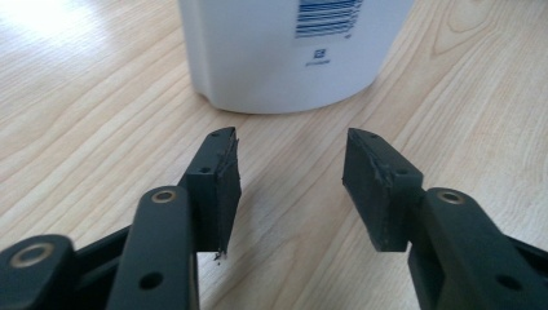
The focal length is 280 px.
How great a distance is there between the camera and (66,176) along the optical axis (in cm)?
12.6

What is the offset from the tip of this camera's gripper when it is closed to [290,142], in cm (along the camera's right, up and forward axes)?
(-0.2, 0.8, 2.8)

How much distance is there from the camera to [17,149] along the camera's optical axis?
0.427 ft

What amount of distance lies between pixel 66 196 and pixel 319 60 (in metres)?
0.125

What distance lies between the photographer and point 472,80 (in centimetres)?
16.5

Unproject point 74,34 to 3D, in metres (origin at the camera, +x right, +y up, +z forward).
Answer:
(-0.117, 0.071, 0.163)

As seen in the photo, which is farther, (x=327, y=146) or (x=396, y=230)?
(x=327, y=146)

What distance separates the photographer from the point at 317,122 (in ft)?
0.479

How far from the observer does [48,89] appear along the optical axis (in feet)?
0.477

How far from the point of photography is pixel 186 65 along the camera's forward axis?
0.516 ft

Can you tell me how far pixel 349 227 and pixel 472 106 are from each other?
0.104 metres

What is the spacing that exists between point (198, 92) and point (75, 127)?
0.062m

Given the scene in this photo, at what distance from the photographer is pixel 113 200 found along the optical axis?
4.82 inches

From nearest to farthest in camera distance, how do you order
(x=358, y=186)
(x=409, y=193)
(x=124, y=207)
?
(x=409, y=193) < (x=358, y=186) < (x=124, y=207)

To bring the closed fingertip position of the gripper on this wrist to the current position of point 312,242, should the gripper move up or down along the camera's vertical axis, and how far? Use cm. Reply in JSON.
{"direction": "down", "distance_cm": 3.5}

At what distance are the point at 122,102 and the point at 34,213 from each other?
63 mm

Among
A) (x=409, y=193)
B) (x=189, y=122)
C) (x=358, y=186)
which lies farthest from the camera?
(x=189, y=122)

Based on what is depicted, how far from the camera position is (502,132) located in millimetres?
150

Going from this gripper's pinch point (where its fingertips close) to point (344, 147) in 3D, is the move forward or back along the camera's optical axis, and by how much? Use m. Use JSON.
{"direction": "forward", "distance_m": 0.029}

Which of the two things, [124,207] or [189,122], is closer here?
[124,207]

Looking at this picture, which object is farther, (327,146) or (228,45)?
(327,146)

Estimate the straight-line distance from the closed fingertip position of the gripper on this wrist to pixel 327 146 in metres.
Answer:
0.034

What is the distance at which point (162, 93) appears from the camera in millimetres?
148

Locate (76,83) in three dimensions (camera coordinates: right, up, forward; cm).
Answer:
(-10.5, 3.8, 14.8)

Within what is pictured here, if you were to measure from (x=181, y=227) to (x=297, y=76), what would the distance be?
0.086m

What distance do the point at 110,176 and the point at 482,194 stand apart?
0.175 m

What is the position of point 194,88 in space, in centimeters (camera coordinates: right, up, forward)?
(-4.2, 3.5, 14.8)
